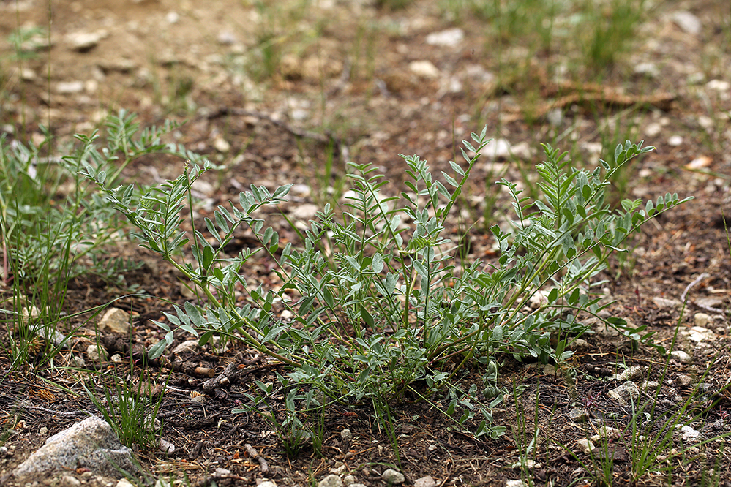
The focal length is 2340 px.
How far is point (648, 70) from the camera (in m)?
2.488
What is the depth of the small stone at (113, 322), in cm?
172.5
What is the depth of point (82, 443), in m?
1.562
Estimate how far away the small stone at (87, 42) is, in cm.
258.4
